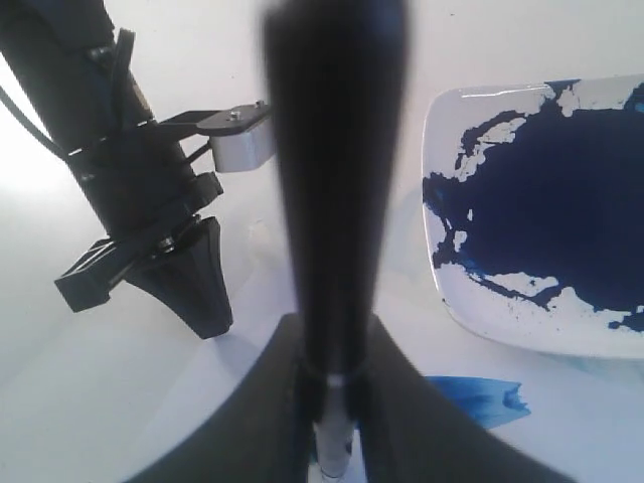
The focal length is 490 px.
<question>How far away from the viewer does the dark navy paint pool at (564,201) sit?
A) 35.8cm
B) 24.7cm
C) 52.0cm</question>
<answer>A) 35.8cm</answer>
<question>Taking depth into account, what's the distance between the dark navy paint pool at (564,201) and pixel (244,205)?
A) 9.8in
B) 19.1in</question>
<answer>A) 9.8in</answer>
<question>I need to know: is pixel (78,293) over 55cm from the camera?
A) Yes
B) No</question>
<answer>B) No</answer>
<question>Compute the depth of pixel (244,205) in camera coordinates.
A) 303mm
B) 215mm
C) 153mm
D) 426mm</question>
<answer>D) 426mm</answer>
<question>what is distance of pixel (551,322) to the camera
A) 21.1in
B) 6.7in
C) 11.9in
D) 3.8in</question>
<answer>C) 11.9in</answer>
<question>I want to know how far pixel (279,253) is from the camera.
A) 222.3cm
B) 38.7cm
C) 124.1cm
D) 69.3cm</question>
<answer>B) 38.7cm</answer>
